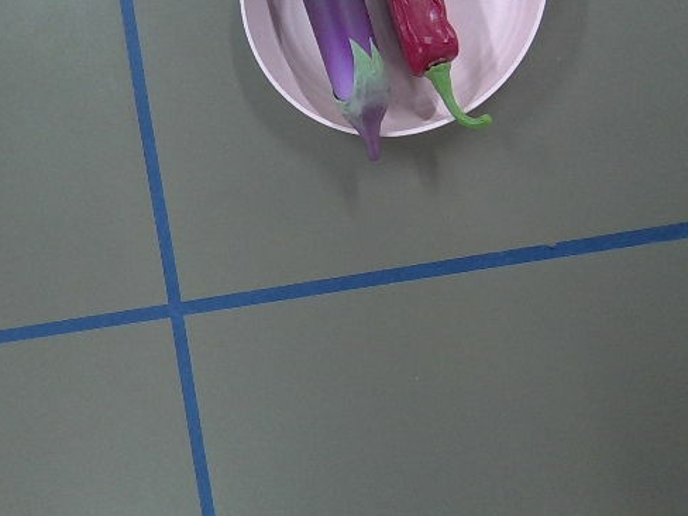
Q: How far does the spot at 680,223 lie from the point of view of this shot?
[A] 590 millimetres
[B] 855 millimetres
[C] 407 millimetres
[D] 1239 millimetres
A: C
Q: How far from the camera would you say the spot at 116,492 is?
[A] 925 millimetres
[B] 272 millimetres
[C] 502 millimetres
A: C
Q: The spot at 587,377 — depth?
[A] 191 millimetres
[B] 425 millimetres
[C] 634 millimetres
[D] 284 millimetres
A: B
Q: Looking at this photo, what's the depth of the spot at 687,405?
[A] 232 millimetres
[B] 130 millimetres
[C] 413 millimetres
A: C
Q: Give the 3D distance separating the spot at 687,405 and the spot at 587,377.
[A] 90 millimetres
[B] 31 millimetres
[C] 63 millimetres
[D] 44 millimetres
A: C
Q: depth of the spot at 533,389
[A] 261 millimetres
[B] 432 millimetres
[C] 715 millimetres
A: B
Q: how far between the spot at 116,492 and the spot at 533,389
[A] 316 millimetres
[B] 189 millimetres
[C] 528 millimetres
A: A
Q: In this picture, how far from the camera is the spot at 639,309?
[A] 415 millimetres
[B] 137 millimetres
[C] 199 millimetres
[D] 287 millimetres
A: A
